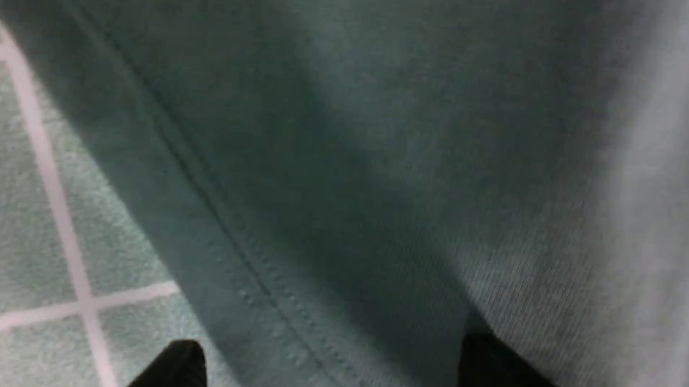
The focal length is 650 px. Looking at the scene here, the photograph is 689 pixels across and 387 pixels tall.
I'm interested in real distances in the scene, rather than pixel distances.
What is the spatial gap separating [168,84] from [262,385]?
64 mm

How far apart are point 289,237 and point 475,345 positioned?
0.130ft

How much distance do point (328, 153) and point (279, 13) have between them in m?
0.026

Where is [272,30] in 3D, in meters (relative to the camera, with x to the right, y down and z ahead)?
(-0.012, -0.028, 0.113)

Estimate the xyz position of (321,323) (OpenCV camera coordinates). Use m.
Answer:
(-0.005, 0.026, 0.131)

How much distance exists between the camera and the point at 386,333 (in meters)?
0.133

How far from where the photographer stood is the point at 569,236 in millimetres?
129

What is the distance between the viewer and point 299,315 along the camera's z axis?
12.9cm

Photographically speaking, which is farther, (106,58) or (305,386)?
(305,386)

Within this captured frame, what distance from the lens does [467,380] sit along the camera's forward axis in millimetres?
112

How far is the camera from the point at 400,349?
13.4 centimetres

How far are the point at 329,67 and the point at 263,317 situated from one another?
0.050m

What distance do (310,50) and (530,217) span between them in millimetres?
53

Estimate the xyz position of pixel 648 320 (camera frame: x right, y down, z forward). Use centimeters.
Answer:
(6.3, 2.6, 13.9)

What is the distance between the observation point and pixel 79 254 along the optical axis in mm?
122

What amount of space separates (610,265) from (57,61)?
110 millimetres

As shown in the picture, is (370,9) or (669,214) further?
(669,214)

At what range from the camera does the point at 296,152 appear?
120 mm

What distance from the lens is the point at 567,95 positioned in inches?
4.75

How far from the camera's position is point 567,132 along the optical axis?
123 millimetres
